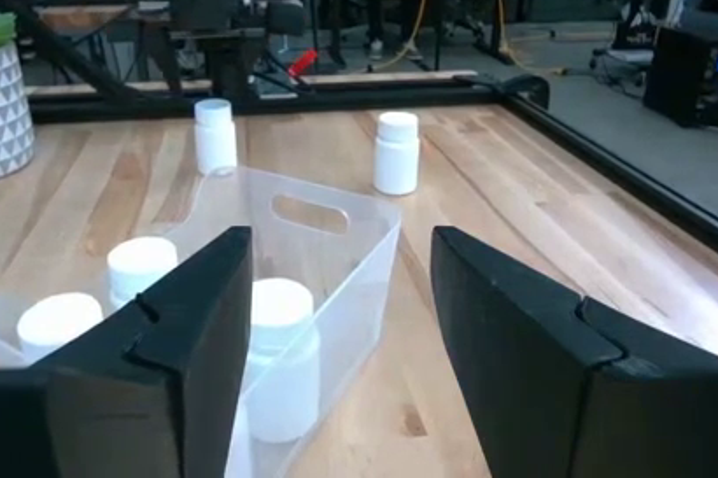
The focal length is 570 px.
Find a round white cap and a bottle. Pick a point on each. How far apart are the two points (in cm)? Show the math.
Round white cap: at (146, 258), depth ≈ 29.5 cm
Bottle: at (398, 125), depth ≈ 50.9 cm
Difference in the image plane ≈ 18.7 cm
Depth difference = 50.9 − 29.5 = 21.4 cm
Distance = √(difference in the image plane² + depth difference²) = √(18.7² + 21.4²) = 28.4 cm
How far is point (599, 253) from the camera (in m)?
0.435
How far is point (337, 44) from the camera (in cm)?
387.3
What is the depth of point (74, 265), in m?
0.425
